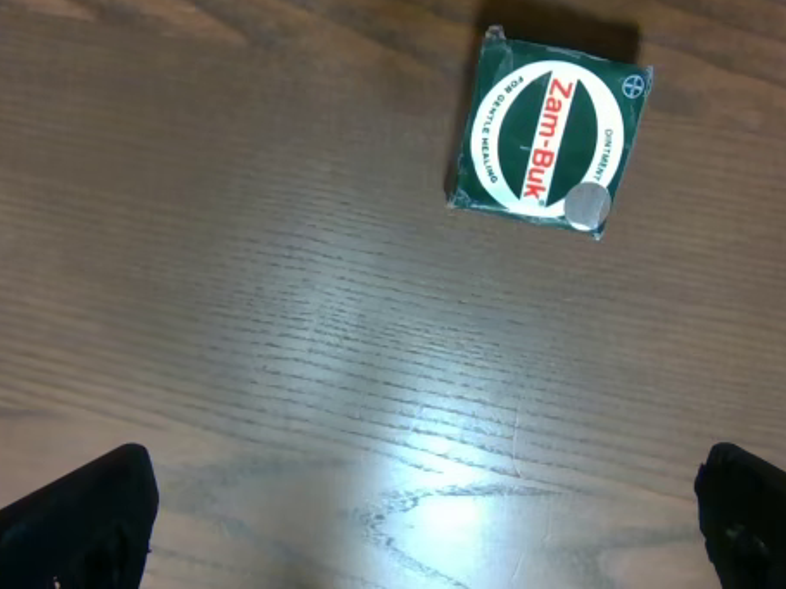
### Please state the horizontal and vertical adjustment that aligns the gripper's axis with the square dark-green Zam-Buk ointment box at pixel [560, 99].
1.9 inches to the right, 1.7 inches up

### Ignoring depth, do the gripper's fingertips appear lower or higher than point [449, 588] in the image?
higher

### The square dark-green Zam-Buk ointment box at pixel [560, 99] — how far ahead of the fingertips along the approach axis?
5.4 inches

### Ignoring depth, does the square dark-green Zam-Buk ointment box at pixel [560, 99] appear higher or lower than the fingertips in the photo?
higher

